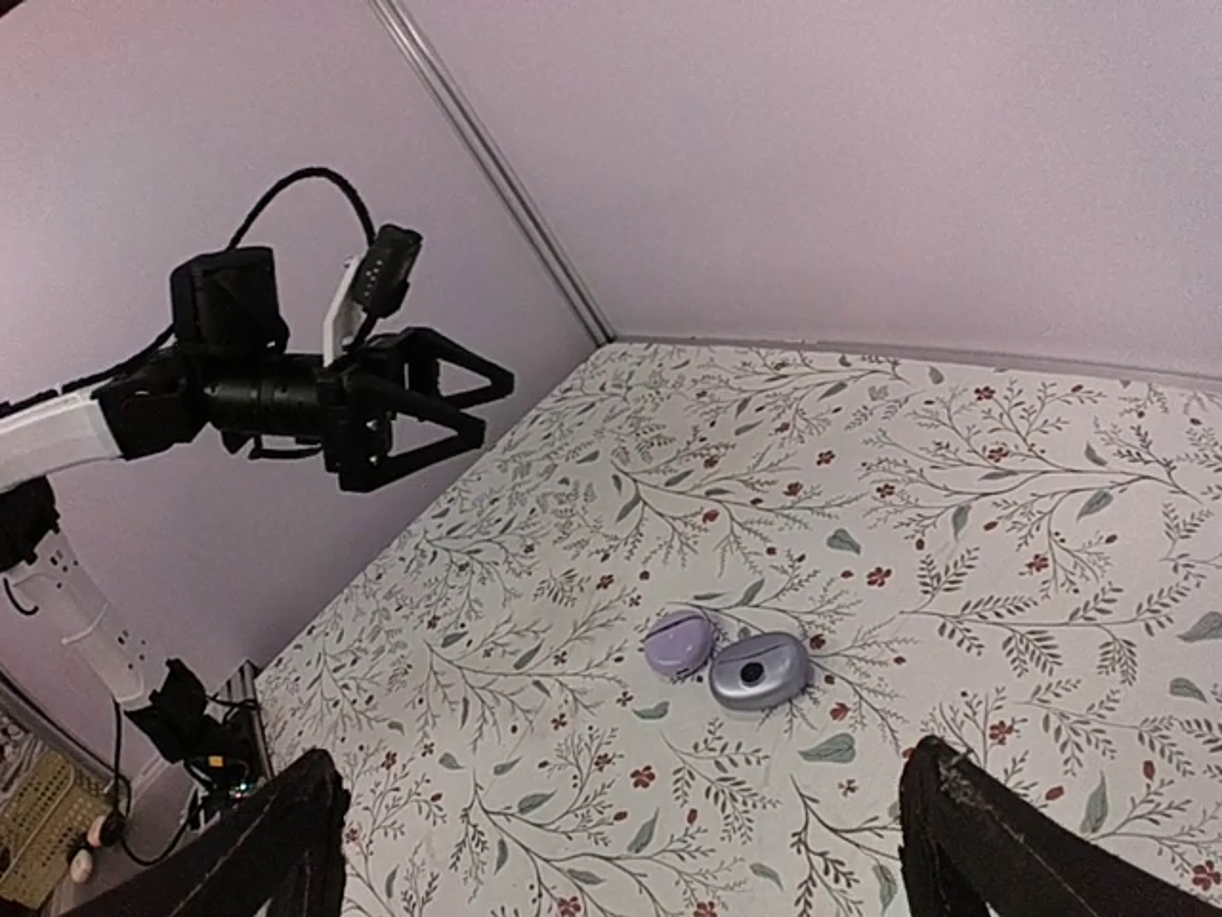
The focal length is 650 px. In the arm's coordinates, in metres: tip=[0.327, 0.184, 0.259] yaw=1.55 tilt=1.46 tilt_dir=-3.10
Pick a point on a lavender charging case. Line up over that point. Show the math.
Lavender charging case: pixel (680, 639)
Where the gripper would land: below the image
Offset right in the image: about -0.077 m
Offset up in the image: about 0.243 m
Image right, in the arm's axes = (cos(yaw), sin(yaw)) = (cos(1.55), sin(1.55)) = (0.021, 1.000)
Image up, in the arm's axes = (-sin(yaw), cos(yaw)) = (-1.000, 0.021)
Move = offset right * image right + offset up * image up = -0.077 * (0.021, 1.000) + 0.243 * (-1.000, 0.021) = (-0.245, -0.072) m
Goal = tip + move = (0.327, 0.184) + (-0.245, -0.072) = (0.082, 0.112) m
Distance to move = sqrt((-0.245)^2 + (-0.072)^2) = 0.255 m
Already lined up (within 0.02 m)? 0.255 >= 0.02, so no
